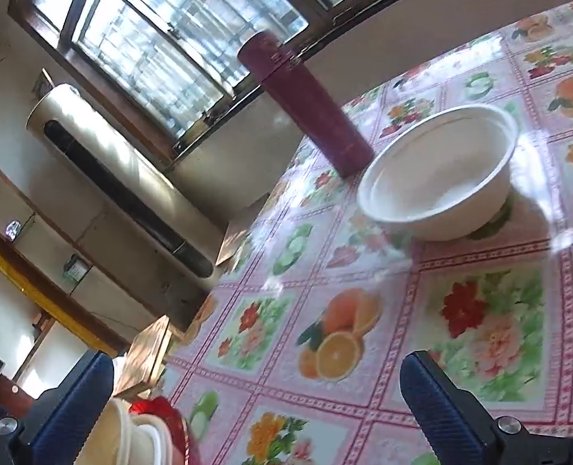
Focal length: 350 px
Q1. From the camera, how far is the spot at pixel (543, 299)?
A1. 16.7 cm or so.

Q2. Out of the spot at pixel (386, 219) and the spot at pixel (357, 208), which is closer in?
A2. The spot at pixel (386, 219).

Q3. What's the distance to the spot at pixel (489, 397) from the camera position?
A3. I'd say 15.3 cm.

